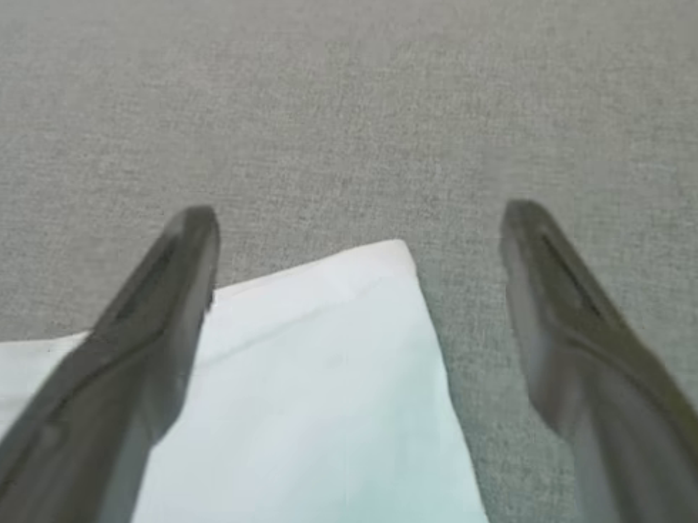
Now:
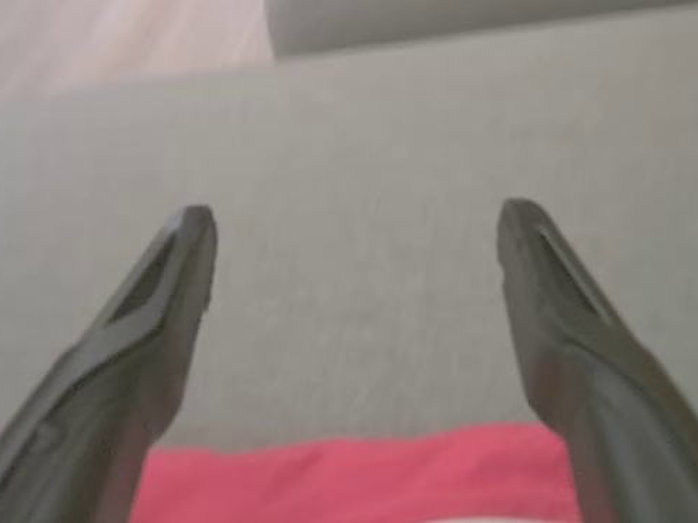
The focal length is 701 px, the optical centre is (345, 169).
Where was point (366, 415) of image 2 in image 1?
out of view
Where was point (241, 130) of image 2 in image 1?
[57, 122]
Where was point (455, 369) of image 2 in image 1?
out of view
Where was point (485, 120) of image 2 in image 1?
[461, 167]
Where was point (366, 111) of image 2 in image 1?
[266, 118]
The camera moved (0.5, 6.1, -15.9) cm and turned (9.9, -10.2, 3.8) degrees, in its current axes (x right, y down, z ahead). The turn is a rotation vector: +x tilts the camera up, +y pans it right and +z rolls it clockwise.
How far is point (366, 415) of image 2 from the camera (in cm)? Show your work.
Match in image 1: out of view, so can't triangulate
Depth by eye ≈ 28.4 cm
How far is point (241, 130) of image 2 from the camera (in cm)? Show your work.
Match in image 1: (57, 122)
Lens distortion: small
Corrected for the turn = (57, 122) rotated by (-9.9, 10.2, -3.8) degrees = (195, 257)
Shift in y = 257 − 130 = 127 px
Pixels from centre = 257 − 169 = 88 px
Depth = (focal length × move down − pixels from centre × move ahead) / shift = (701 × 6.1 − 88 × (-15.9)) / 127 = (4276.1 − (-1399.2)) / 127 = 5675.3 / 127 = 44.7 cm
